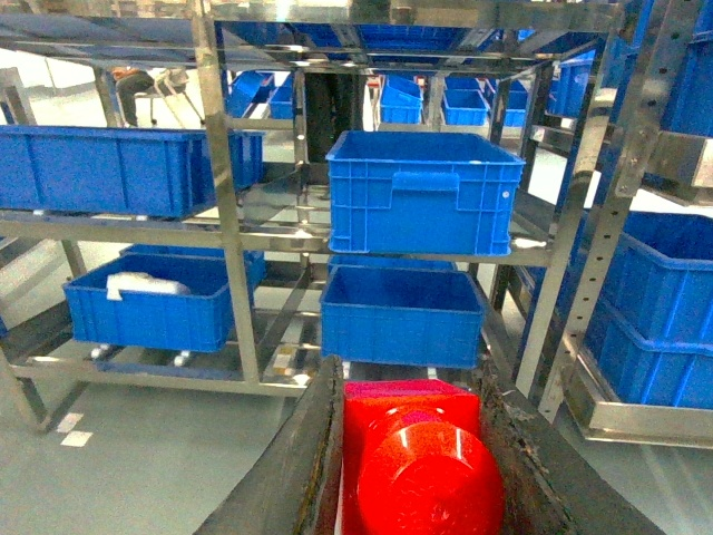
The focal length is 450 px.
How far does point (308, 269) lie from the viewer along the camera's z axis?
69.65 inches

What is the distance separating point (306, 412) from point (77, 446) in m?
1.488

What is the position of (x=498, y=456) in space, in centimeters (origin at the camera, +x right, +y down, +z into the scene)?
(2.2, 2.9, 7.3)

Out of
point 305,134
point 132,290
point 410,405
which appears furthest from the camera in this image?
point 305,134

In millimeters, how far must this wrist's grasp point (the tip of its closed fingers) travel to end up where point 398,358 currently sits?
1105

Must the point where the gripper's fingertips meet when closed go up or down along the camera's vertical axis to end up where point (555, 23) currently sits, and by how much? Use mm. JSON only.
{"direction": "up", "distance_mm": 418}

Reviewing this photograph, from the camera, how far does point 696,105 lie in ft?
2.443

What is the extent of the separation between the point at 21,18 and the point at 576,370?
1341 millimetres

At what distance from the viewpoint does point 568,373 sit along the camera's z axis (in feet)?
3.559

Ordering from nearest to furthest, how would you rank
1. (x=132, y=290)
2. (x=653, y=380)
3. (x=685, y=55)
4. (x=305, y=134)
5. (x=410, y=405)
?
(x=410, y=405) < (x=685, y=55) < (x=653, y=380) < (x=132, y=290) < (x=305, y=134)

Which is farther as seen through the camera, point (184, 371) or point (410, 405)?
point (184, 371)

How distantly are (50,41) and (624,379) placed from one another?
4.832ft

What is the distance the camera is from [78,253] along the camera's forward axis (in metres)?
1.800

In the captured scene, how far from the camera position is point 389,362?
3.912 feet

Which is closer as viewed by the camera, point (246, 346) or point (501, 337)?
point (246, 346)

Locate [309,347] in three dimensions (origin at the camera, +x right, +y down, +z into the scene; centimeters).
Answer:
(-18.5, 23.5, 154.6)

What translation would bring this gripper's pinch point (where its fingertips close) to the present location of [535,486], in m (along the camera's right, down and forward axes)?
(0.016, 0.007, -0.036)

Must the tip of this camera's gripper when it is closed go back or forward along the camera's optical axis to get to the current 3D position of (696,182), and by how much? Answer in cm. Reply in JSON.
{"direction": "forward", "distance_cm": 60.5}

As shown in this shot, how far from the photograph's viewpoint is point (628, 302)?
0.946 meters

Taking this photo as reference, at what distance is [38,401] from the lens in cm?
125.6

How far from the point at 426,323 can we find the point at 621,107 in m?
0.620

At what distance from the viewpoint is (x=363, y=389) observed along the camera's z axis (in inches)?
3.87

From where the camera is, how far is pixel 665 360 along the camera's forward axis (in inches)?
35.03

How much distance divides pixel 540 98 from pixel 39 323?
161.2 centimetres

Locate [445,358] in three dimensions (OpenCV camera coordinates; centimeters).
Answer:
(21.5, 20.8, 117.5)

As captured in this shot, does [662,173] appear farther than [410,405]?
Yes

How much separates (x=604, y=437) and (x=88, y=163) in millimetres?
1245
